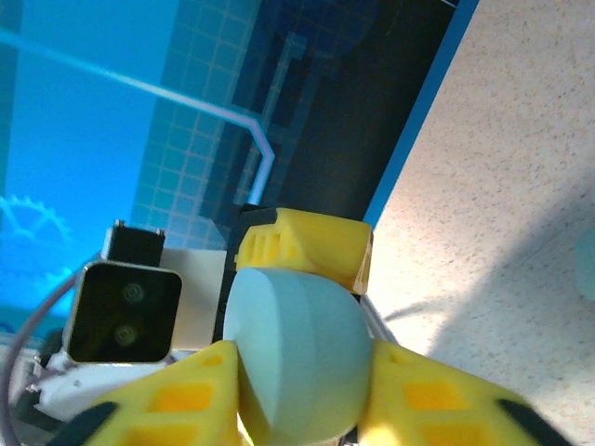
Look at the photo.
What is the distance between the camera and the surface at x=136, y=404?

6.6 centimetres

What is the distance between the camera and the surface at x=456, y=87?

52.7 centimetres

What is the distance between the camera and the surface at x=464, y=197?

45.0 centimetres

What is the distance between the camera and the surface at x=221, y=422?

6.5 centimetres

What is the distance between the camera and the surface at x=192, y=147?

60.5 centimetres

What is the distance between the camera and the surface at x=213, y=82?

57.2 centimetres

